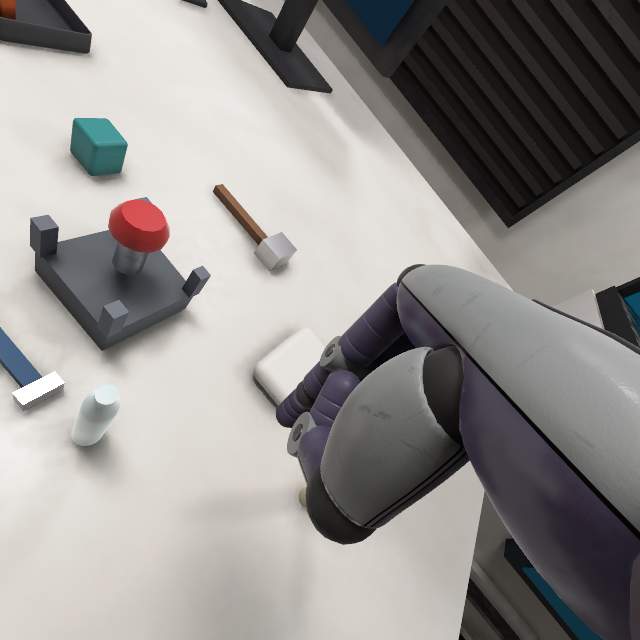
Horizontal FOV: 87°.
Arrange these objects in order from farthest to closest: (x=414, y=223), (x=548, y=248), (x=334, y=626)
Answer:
(x=548, y=248) → (x=414, y=223) → (x=334, y=626)

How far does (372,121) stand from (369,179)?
47.8 centimetres

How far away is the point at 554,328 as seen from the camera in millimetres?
67

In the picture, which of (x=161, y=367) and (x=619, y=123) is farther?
(x=619, y=123)

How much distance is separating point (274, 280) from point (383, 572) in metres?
0.484

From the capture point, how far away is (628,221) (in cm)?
198.8

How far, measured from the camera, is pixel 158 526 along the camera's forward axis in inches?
13.53

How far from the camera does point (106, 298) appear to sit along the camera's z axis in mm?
374

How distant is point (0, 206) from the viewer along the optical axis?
0.395 m

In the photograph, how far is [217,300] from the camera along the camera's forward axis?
1.693ft

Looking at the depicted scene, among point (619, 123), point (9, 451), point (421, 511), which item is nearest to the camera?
point (9, 451)

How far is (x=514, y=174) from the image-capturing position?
2102 millimetres

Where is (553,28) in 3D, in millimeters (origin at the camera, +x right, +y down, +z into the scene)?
(1225, -1530, 1746)

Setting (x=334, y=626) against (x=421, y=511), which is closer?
(x=334, y=626)

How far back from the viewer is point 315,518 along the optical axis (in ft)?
0.320

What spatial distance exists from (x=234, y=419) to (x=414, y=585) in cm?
36.5

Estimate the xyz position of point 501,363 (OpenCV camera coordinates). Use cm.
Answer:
(3.6, 0.9, 6.6)

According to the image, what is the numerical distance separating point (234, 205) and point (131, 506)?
48.7cm

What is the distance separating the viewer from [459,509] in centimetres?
62.1

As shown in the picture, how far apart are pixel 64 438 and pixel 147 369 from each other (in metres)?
0.105

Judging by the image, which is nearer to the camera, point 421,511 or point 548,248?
point 421,511

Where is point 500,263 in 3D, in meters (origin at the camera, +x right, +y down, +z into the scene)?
(1.327, -0.415, 2.446)

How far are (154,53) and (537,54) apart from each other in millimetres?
2092
